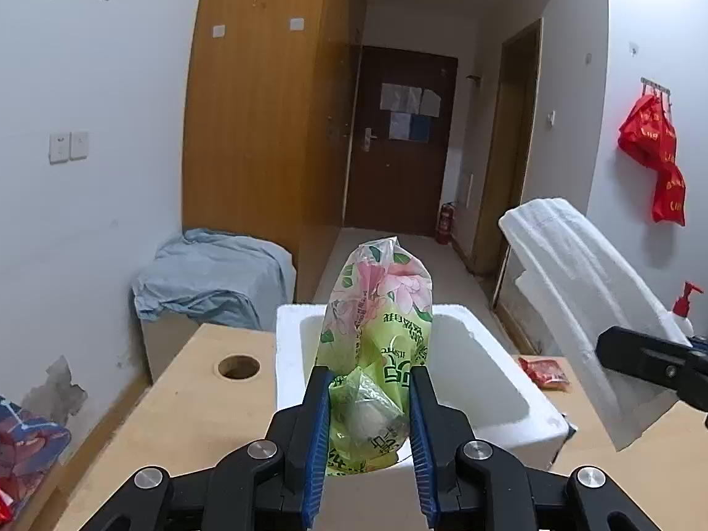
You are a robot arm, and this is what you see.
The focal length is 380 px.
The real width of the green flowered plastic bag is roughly 3.1 cm.
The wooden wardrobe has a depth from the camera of 137.2 cm.
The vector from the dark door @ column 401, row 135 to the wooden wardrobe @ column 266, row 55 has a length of 265.7 cm.
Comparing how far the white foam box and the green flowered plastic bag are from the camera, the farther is the white foam box.
